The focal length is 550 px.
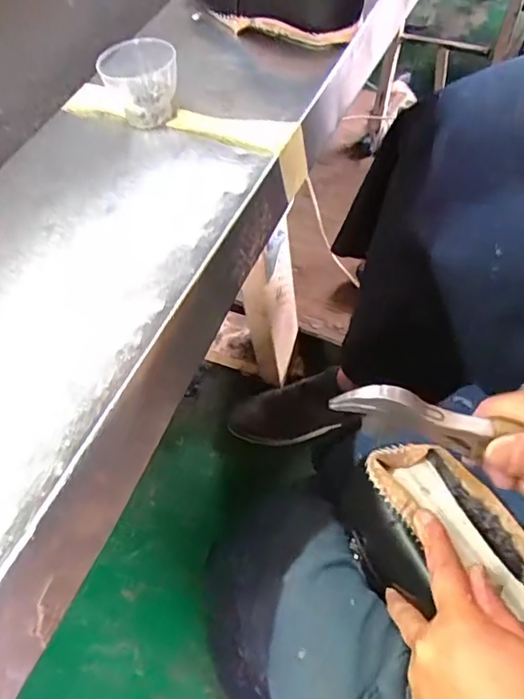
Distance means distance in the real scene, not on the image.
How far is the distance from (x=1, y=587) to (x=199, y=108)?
39.9 centimetres

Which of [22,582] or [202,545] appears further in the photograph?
[202,545]

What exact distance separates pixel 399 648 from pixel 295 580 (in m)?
0.092

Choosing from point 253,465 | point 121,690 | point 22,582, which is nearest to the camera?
point 22,582

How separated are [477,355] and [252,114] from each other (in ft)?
1.393

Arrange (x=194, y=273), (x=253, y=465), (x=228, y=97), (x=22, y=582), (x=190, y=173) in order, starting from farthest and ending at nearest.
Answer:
(x=253, y=465) > (x=228, y=97) > (x=190, y=173) > (x=194, y=273) > (x=22, y=582)

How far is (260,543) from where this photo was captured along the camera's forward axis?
916 millimetres

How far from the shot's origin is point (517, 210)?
23.33 inches

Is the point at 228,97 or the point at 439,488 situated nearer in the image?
the point at 439,488

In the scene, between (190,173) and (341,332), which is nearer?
(190,173)

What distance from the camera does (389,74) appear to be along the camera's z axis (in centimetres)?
124.5

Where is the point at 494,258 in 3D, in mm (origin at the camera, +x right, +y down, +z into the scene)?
(247, -96, 590)

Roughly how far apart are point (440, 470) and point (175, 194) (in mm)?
295

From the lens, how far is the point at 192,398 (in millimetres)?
1120

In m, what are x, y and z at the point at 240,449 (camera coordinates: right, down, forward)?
(-0.040, 0.181, 1.011)

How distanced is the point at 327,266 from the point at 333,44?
0.608 m

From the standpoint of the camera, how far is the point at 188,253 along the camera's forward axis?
1.289 ft

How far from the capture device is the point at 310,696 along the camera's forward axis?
0.385 metres

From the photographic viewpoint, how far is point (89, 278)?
1.294 ft

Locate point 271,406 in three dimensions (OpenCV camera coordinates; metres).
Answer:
(0.017, 0.104, 1.008)

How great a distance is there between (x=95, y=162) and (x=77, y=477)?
276 millimetres

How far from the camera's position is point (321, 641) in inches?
15.60

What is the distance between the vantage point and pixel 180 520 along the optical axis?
0.973 m
